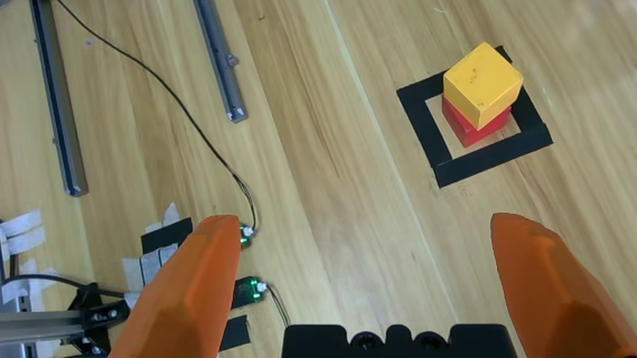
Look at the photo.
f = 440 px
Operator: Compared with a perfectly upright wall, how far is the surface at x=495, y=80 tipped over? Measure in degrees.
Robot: About 88°.
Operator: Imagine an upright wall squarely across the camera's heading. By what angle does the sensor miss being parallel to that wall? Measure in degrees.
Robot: About 68°.
